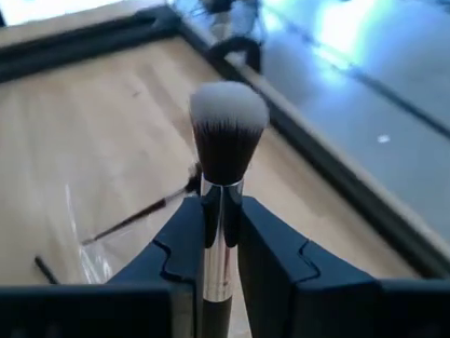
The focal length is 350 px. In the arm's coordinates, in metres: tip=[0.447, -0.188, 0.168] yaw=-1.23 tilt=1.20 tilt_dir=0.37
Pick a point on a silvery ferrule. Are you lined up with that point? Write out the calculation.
Silvery ferrule: pixel (215, 210)
Going straight down, the gripper lands at: (223, 210)
Error right in the image ≈ -0.002 m
Error up in the image ≈ -0.009 m
Image right, in the arm's axes = (cos(yaw), sin(yaw)) = (cos(-1.23), sin(-1.23)) = (0.334, -0.942)
Image up, in the arm's axes = (-sin(yaw), cos(yaw)) = (0.942, 0.334)
Move = error right × image right + error up × image up = -0.002 × (0.334, -0.942) + (-0.009) × (0.942, 0.334) = (-0.009, -0.001) m
New position = tip + move = (0.447, -0.188) + (-0.009, -0.001) = (0.438, -0.189) m
Length of the move = √((-0.009)² + (-0.001)²) = 0.009 m
Lined up (within 0.02 m)? 0.009 < 0.02, so yes
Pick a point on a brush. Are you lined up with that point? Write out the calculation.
Brush: pixel (141, 215)
Going straight down, the gripper lands at: (223, 210)
Error right in the image ≈ -0.066 m
Error up in the image ≈ 0.131 m
Image right, in the arm's axes = (cos(yaw), sin(yaw)) = (cos(-1.23), sin(-1.23)) = (0.334, -0.942)
Image up, in the arm's axes = (-sin(yaw), cos(yaw)) = (0.942, 0.334)
Move = error right × image right + error up × image up = -0.066 × (0.334, -0.942) + 0.131 × (0.942, 0.334) = (0.101, 0.106) m
New position = tip + move = (0.447, -0.188) + (0.101, 0.106) = (0.548, -0.082) m
Length of the move = √(0.101² + 0.106²) = 0.146 m
Lined up (within 0.02 m)? 0.146 ≥ 0.02, so no
